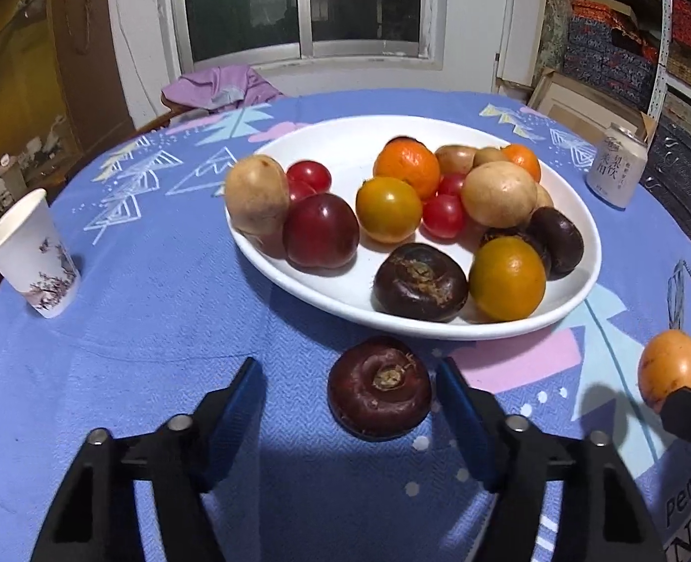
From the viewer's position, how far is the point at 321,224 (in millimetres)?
142

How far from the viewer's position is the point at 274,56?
1035 mm

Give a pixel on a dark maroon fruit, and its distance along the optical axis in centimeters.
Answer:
(379, 388), 10.9 centimeters

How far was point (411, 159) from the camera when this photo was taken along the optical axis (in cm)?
17.4

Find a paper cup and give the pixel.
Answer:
(32, 255)

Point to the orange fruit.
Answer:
(670, 371)

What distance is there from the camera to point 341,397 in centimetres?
10.7

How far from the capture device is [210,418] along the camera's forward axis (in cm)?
7.6

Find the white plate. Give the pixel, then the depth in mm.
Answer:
(333, 149), 254 mm

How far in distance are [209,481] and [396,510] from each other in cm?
7.4

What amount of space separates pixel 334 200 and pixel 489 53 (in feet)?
4.835

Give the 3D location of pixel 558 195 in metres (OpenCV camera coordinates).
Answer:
(0.170, -0.069, 0.192)

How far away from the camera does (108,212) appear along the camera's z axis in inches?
9.70

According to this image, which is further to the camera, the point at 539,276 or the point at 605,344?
the point at 605,344

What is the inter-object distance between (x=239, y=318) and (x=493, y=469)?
0.450 feet

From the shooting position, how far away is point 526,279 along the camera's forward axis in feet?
0.353

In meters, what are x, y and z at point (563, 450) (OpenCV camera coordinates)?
(0.061, 0.047, 0.059)

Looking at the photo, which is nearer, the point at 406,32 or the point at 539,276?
the point at 539,276

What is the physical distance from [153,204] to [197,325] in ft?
0.559

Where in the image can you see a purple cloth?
[220, 84]

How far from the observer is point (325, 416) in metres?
0.120

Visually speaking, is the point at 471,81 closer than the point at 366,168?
No

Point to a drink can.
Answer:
[617, 166]
